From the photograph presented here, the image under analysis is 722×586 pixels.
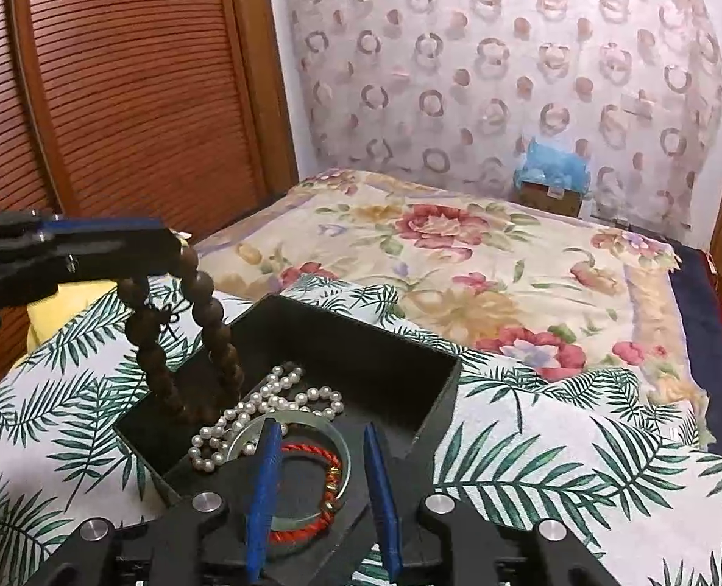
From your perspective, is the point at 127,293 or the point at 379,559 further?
the point at 379,559

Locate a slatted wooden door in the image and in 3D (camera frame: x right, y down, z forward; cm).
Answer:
(112, 63), at (-59.9, -61.9, 66.8)

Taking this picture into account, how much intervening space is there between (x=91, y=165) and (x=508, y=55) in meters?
1.771

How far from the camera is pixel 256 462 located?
0.294 ft

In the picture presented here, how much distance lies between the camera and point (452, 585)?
5.0 centimetres

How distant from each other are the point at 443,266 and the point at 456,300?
0.155 meters

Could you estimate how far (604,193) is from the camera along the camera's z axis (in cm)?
156.6

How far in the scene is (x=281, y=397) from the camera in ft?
0.749

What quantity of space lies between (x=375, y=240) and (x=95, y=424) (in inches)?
34.56

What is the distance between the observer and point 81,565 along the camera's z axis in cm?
4.0

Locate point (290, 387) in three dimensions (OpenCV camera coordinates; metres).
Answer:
(-0.045, 0.061, 0.234)

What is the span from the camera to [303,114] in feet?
6.861

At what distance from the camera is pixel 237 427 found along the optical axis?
20.1cm

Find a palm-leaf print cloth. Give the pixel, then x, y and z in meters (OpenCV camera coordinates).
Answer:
(538, 477), at (0.100, 0.096, 0.170)

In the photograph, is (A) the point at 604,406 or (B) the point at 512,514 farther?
(A) the point at 604,406

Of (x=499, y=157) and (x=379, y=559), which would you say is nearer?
(x=379, y=559)

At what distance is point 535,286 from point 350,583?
809 millimetres

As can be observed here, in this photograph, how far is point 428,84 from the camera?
171.3 cm

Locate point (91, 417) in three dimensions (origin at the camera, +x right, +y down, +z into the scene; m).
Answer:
(-0.207, 0.091, 0.222)
